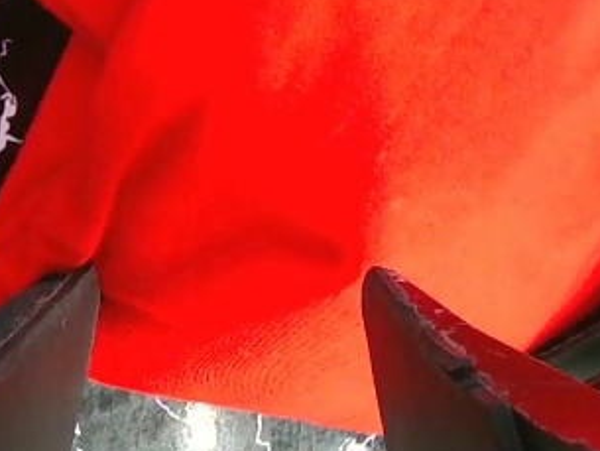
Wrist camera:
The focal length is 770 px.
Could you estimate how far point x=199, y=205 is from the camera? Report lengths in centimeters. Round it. Looks like 14 cm.
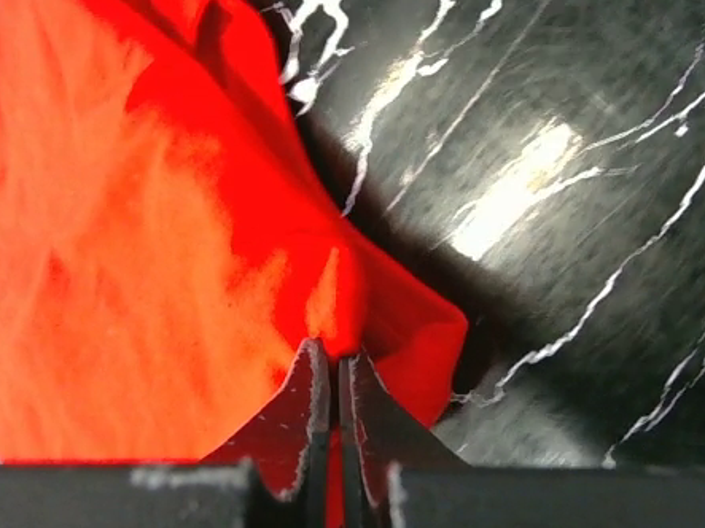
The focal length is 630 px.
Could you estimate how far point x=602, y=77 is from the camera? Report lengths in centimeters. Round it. Looks like 14 cm.
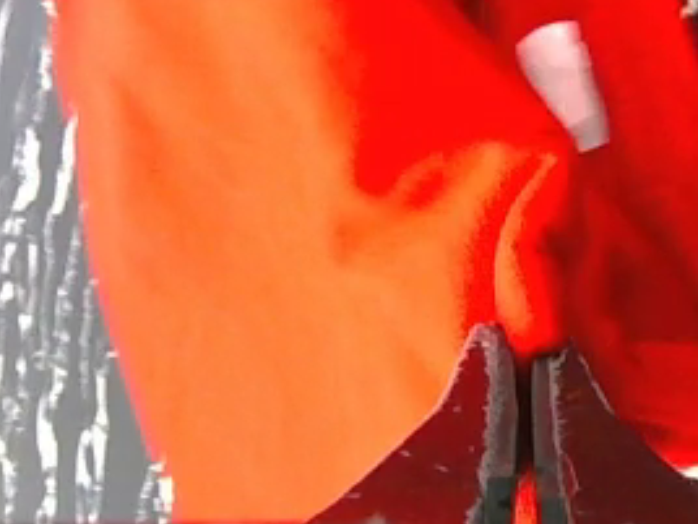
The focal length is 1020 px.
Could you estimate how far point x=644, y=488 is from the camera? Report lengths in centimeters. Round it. Looks like 9 cm.
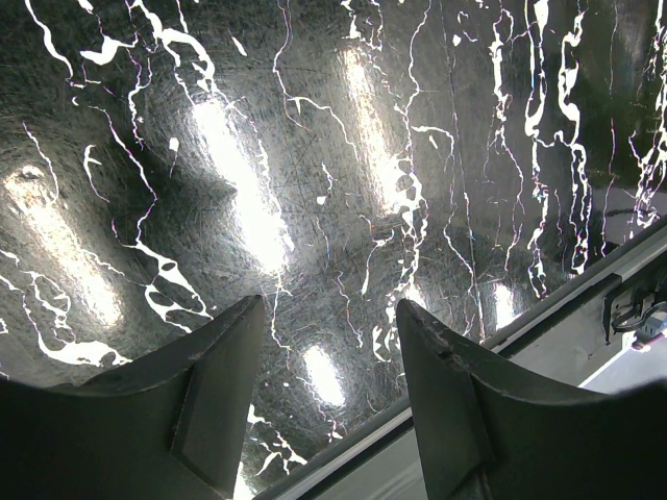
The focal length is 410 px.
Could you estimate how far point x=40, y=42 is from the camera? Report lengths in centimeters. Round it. Looks like 17 cm.
